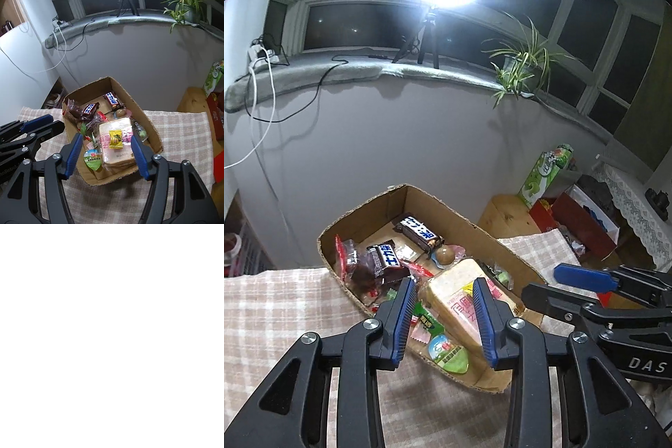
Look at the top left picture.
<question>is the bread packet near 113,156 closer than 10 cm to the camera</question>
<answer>no</answer>
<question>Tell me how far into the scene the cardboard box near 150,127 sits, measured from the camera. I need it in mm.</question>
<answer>216 mm</answer>
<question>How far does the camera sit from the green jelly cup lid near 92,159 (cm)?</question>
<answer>22.3 cm</answer>
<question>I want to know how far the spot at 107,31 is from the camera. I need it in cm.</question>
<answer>42.2 cm</answer>
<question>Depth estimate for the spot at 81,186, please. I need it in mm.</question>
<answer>214 mm</answer>
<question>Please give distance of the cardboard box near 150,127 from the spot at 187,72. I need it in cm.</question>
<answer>58.0 cm</answer>
